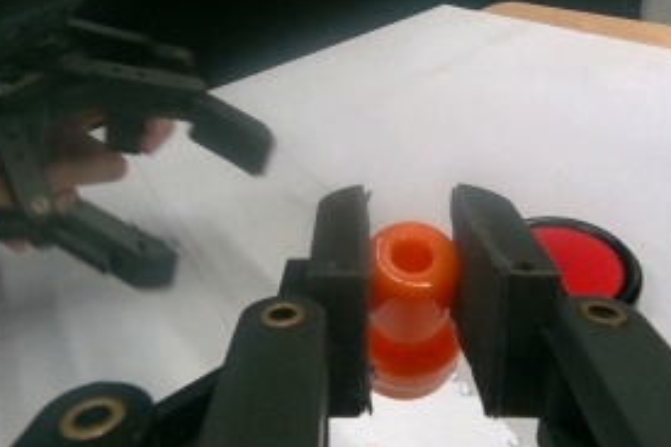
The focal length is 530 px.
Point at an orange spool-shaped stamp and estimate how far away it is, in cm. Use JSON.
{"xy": [416, 268], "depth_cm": 9.3}
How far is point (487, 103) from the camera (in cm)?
39.2
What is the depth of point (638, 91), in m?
0.37
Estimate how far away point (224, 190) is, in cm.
35.3
